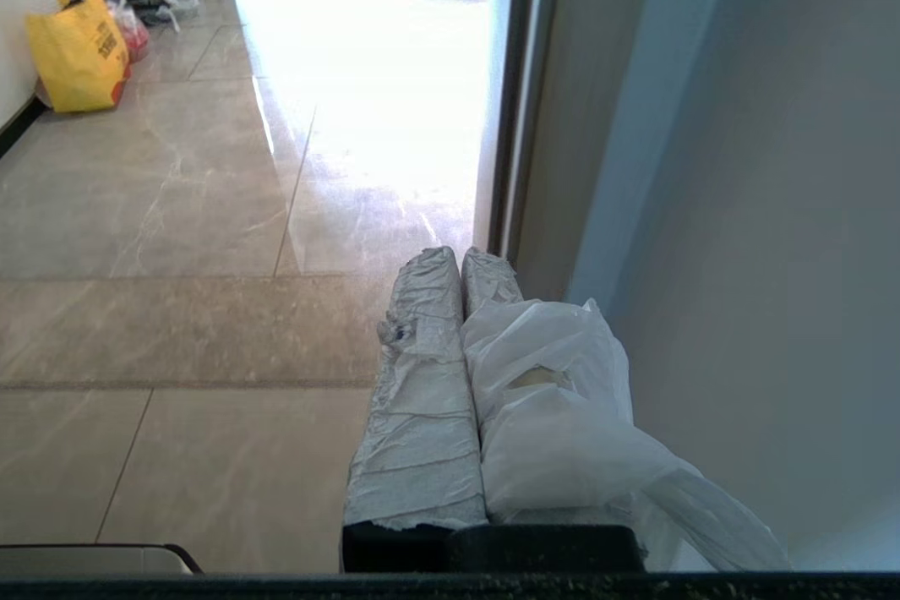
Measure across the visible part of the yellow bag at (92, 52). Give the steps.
True size ≈ 24.4 cm
Endpoints: (38, 72), (122, 41)
Apparent size = √((122 - 38)² + (72 - 41)²) = 90 px
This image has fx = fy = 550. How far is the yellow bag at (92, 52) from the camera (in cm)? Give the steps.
Depth = focal length × true size / apparent size = 550 × 24.4 / 90 = 149.1 cm
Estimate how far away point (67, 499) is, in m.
0.77
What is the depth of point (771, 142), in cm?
39.5
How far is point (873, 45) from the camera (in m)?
0.31
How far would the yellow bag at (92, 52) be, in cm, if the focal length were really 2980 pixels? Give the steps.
Depth = focal length × true size / apparent size = 2980 × 24.4 / 90 = 807.9 cm
